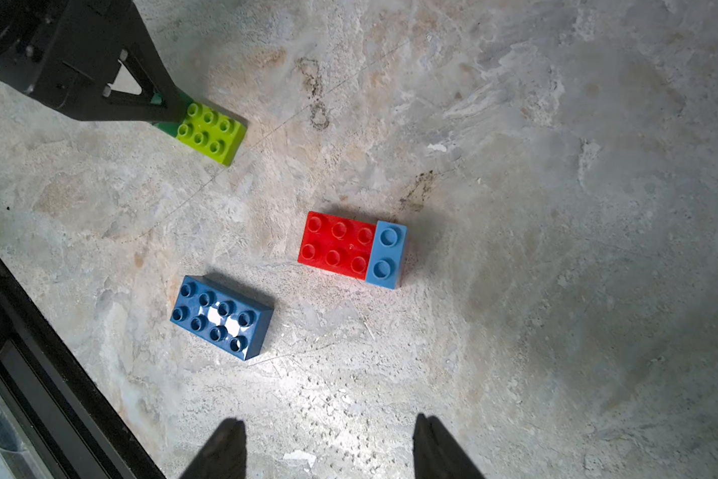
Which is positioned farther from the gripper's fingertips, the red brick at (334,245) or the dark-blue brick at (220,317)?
The dark-blue brick
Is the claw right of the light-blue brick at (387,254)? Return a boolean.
False
